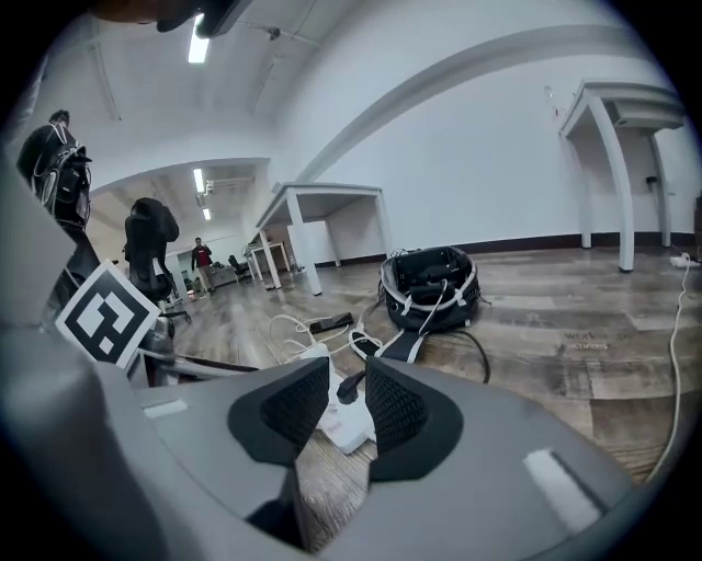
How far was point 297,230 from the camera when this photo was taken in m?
1.02

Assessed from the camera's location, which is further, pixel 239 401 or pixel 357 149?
pixel 357 149

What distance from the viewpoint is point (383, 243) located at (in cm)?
173.9

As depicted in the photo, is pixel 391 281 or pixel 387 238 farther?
pixel 387 238

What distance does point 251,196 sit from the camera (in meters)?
4.40

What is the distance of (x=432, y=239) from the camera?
1.34m

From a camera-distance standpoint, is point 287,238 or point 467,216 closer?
point 467,216

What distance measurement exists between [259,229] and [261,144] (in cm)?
205.6

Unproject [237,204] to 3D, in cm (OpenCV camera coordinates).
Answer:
(-454.0, -300.0, 563.9)

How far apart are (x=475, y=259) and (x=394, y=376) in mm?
1224

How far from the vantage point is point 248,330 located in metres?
0.76

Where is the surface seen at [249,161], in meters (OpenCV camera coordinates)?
(-1.761, -2.055, 2.297)

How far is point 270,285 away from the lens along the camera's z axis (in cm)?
205.4

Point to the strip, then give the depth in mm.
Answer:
[349,431], 186 mm

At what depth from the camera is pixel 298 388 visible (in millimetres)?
76

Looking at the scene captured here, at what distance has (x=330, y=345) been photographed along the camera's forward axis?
1.567 feet

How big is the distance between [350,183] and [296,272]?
6.241 feet

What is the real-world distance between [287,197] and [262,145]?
8.379 ft
